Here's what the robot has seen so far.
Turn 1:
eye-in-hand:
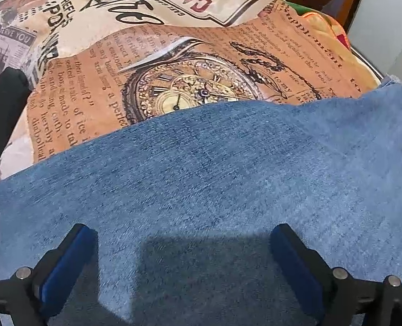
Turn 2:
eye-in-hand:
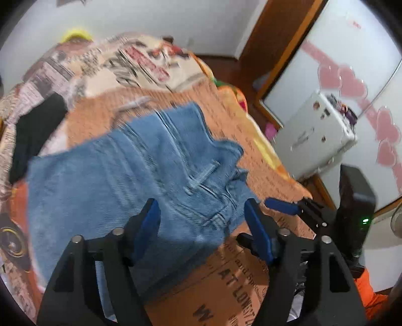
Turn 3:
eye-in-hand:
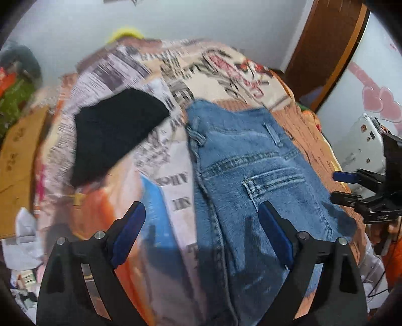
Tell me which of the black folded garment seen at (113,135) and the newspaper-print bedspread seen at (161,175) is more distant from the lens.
the black folded garment

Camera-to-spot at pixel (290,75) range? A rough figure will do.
roughly 1743mm

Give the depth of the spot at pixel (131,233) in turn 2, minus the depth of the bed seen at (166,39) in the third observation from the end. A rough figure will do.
-155mm

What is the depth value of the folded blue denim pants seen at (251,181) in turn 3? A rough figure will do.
roughly 155mm

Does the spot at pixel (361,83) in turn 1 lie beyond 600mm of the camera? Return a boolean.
false

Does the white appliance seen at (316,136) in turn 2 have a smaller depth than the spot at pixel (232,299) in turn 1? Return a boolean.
false

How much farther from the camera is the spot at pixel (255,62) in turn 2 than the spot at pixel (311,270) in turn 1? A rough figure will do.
1640mm

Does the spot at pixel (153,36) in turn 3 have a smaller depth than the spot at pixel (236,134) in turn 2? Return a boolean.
false

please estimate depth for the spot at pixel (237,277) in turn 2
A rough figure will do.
roughly 130mm

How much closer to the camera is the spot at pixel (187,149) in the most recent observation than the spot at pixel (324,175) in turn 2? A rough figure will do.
775mm

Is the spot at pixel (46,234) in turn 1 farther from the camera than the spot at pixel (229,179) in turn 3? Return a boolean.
false

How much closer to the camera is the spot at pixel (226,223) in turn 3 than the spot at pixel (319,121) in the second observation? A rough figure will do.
527mm

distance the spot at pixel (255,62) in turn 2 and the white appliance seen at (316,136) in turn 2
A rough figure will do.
roughly 1580mm

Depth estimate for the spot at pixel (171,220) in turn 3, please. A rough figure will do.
roughly 167mm

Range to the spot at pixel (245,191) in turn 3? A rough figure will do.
roughly 150mm

